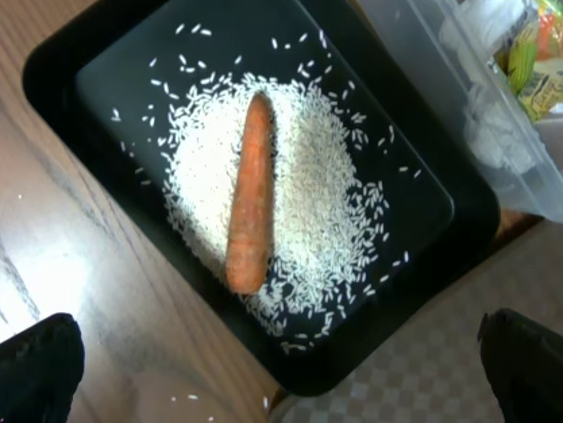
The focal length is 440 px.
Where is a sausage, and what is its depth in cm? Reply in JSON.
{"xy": [250, 193], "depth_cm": 28.2}
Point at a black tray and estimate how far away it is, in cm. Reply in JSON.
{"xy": [114, 38], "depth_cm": 28.5}
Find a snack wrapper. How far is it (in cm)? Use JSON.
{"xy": [546, 52], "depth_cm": 27.5}
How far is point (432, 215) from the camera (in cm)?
32.7
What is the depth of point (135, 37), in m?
0.29
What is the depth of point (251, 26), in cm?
30.2
